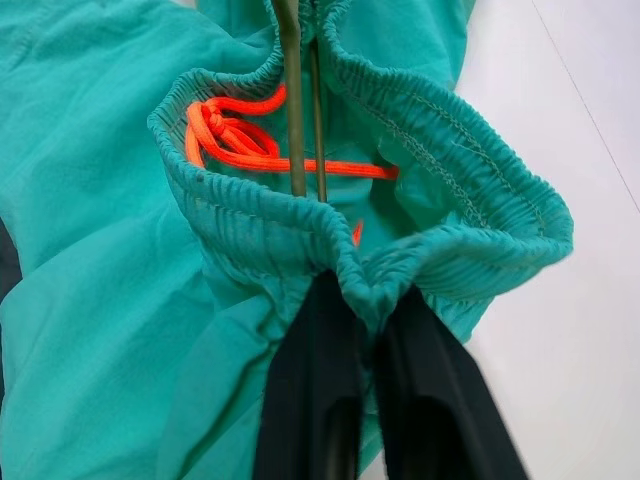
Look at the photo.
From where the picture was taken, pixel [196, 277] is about 15 centimeters away.
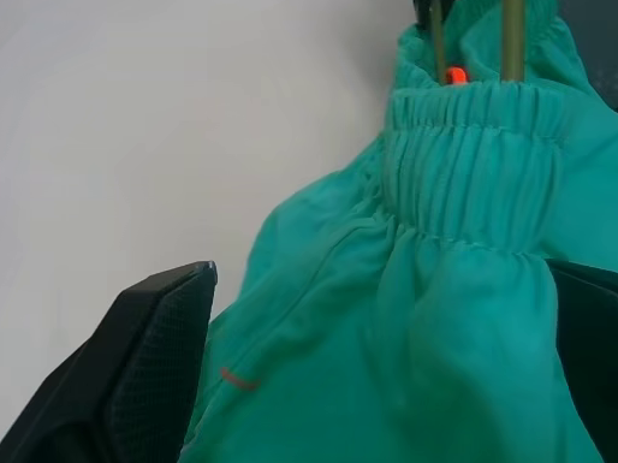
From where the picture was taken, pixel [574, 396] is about 8 centimeters away.
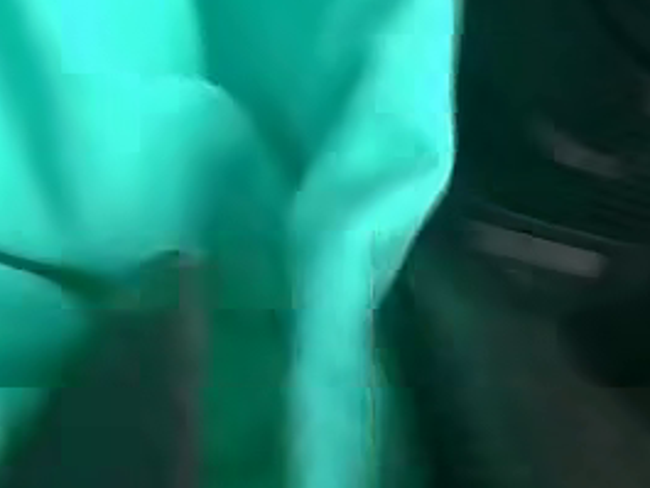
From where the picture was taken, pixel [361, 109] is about 9 centimeters away.
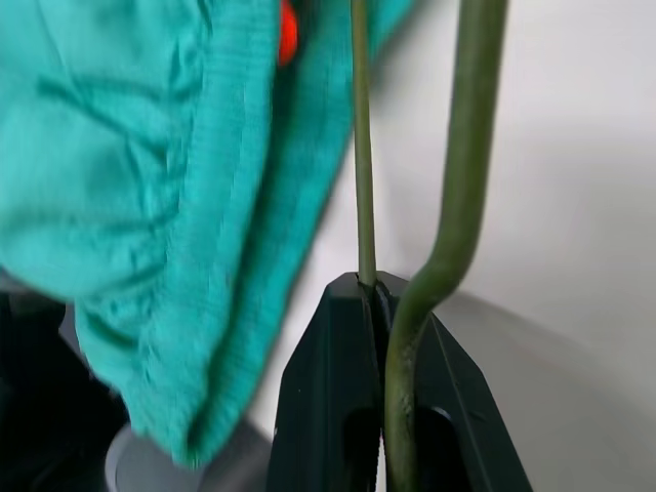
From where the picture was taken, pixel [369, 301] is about 8 centimeters away.
